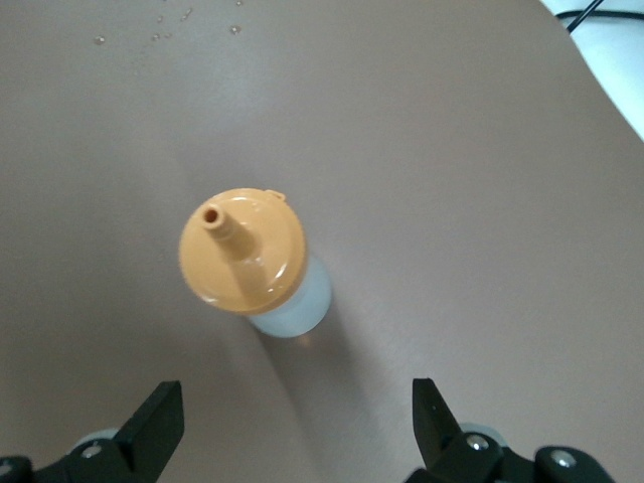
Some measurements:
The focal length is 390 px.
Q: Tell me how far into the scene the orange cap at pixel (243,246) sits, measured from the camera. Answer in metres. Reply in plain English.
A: The orange cap at pixel (243,246) lies at roughly 0.159 m from the camera.
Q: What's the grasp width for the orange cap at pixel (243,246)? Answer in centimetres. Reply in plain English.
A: The span of the orange cap at pixel (243,246) from edge to edge is 5.6 cm.
